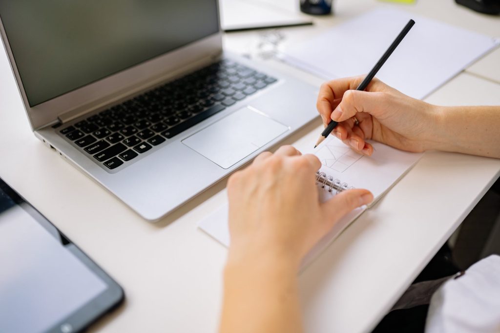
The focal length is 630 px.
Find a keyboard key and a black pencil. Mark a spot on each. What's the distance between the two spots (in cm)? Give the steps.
Keyboard key: pixel (192, 121), depth ≈ 71.0 cm
Black pencil: pixel (371, 75), depth ≈ 66.7 cm
Difference across the image ≈ 19.7 cm
Depth difference = 71.0 - 66.7 = 4.3 cm
Straight-line distance = √(difference across the image² + depth difference²) = √(19.7² + 4.3²) = 20.2 cm
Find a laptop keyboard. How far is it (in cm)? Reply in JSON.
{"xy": [164, 112], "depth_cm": 72.3}
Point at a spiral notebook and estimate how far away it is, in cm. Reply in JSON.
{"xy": [336, 182], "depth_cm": 62.3}
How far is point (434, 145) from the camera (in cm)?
66.5
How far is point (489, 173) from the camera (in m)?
0.647
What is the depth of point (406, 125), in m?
0.653
